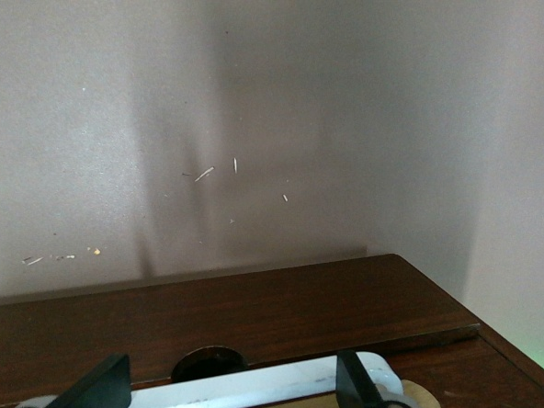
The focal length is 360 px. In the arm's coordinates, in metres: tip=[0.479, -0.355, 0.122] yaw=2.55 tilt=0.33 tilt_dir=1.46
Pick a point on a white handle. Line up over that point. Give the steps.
White handle: pixel (251, 387)
Where the gripper would land: (231, 359)
Offset right in the picture ≈ 0.007 m
Offset up in the picture ≈ 0.002 m
Picture right, in the arm's axes = (cos(yaw), sin(yaw)) = (cos(2.55), sin(2.55)) = (-0.830, 0.558)
Picture up, in the arm's axes = (-sin(yaw), cos(yaw)) = (-0.558, -0.830)
Move = offset right * picture right + offset up * picture up = 0.007 * (-0.830, 0.558) + 0.002 * (-0.558, -0.830) = (-0.007, 0.002) m
Goal = tip + move = (0.479, -0.355) + (-0.007, 0.002) = (0.472, -0.353) m
Length of the move = sqrt((-0.007)^2 + 0.002^2) = 0.007 m
Lined up before the move (within 0.02 m)? 0.007 < 0.02, so yes
